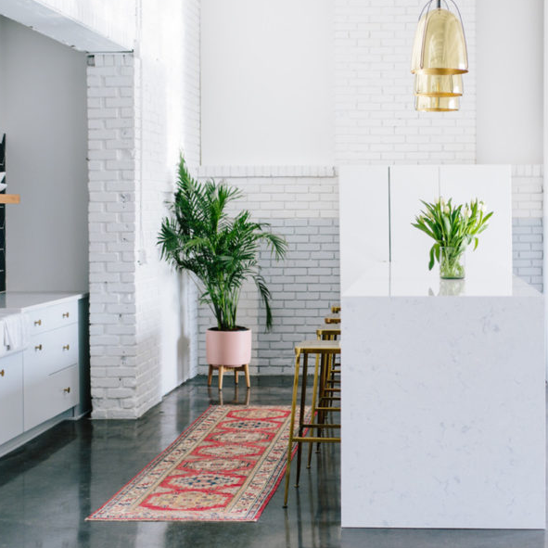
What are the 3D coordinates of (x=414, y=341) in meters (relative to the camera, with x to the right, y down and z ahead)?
(0.68, 0.33, 4.73)

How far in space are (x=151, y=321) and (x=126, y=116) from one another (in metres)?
1.67

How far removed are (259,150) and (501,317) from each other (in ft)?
17.4

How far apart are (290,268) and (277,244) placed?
54cm

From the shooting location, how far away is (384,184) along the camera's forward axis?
342 inches

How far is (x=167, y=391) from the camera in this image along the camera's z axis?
846 cm

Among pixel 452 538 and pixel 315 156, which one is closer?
pixel 452 538

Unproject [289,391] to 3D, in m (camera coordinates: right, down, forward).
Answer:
(0.14, 1.05, 8.70)

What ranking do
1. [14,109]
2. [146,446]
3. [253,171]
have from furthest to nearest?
[253,171] → [14,109] → [146,446]

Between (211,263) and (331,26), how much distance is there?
113 inches

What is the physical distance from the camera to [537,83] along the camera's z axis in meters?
9.47

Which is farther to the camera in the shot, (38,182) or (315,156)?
(315,156)

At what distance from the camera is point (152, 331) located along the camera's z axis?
7.85 meters

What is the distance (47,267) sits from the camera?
309 inches

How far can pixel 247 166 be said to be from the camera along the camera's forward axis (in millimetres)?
9550

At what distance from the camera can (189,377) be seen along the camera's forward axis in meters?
9.34

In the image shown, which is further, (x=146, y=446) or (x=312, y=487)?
(x=146, y=446)

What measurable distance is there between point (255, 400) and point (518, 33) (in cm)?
441

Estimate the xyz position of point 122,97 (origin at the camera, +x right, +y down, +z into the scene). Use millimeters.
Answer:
(-1133, -1321, 7228)

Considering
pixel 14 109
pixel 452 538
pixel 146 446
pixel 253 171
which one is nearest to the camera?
pixel 452 538

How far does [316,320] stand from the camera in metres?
9.62

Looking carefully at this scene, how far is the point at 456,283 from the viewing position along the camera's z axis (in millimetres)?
5433

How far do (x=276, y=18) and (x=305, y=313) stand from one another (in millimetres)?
2948
